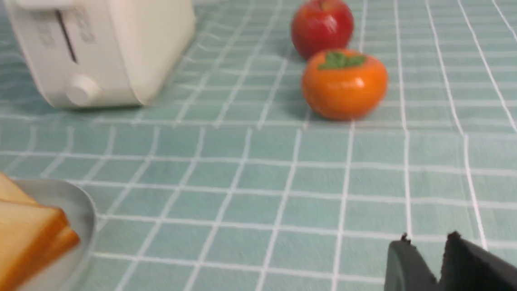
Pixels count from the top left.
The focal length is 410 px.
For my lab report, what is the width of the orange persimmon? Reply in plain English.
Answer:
Just about 8.2 centimetres.
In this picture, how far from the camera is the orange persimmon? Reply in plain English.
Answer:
Estimated at 38.3 centimetres.
